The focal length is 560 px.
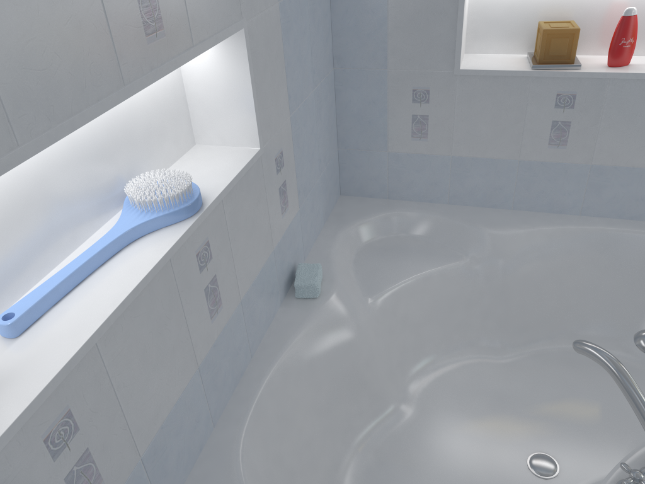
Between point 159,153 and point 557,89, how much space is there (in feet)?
4.54

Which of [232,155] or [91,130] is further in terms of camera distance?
[232,155]

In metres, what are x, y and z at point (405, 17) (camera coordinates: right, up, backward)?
(0.29, 0.79, -1.96)

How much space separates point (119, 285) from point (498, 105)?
5.05 ft

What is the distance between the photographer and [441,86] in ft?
6.76

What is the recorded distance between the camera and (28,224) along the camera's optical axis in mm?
1028

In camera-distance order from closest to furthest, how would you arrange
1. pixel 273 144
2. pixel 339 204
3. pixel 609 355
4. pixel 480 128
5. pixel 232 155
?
pixel 609 355
pixel 232 155
pixel 273 144
pixel 480 128
pixel 339 204

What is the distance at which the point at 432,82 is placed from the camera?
2.06 m

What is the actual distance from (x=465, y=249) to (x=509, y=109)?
0.54 m

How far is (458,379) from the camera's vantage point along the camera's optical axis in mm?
2082

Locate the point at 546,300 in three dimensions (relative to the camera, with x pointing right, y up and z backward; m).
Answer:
(0.87, -0.23, -2.17)

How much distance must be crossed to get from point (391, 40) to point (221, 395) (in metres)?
1.36

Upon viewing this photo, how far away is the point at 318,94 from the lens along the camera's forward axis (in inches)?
78.4

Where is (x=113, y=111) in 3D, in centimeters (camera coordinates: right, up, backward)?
(-46, 29, -123)

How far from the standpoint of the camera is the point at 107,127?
1211 millimetres

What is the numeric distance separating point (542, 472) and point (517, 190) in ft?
3.39

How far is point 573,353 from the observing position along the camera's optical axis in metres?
2.15

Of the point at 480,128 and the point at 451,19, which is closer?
the point at 451,19

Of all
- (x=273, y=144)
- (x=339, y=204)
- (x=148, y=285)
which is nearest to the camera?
(x=148, y=285)

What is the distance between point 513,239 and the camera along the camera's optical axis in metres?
2.13

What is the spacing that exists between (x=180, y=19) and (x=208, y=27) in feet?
0.38

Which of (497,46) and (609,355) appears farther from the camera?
(497,46)

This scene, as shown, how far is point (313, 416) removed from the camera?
1729 millimetres
